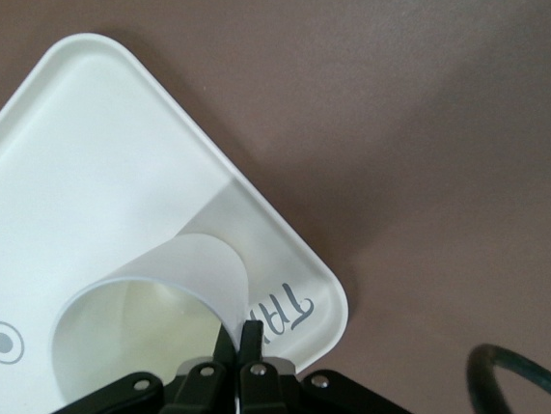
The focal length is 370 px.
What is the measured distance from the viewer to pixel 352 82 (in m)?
0.19

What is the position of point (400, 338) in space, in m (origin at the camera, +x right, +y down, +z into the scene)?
(0.072, 0.075, 0.215)

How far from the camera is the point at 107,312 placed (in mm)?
174

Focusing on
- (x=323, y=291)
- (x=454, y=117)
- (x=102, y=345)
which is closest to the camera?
(x=102, y=345)

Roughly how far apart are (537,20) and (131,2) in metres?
0.20

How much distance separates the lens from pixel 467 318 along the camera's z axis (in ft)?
0.68

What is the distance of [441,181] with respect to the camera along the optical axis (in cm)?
19.4

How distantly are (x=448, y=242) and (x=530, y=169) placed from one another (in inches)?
2.10

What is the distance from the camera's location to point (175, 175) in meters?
0.20

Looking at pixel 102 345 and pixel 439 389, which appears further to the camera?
pixel 439 389

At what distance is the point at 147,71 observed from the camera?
187 millimetres

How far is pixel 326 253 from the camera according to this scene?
20.9 cm

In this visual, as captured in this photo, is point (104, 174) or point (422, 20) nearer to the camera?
point (422, 20)

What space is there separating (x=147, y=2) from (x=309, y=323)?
19.4 cm

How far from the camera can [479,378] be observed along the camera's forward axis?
8.42 inches

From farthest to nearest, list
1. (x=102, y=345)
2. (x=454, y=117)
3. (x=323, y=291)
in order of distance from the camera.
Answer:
(x=323, y=291), (x=454, y=117), (x=102, y=345)

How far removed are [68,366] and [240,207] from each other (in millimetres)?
106

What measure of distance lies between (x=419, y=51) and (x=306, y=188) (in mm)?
87

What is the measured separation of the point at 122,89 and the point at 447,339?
22.5 centimetres

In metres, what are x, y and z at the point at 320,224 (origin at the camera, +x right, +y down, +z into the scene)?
(0.025, 0.009, 0.205)

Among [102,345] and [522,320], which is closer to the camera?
[102,345]

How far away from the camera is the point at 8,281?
0.23 metres

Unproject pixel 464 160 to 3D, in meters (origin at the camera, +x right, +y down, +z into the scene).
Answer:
(0.096, -0.024, 0.191)
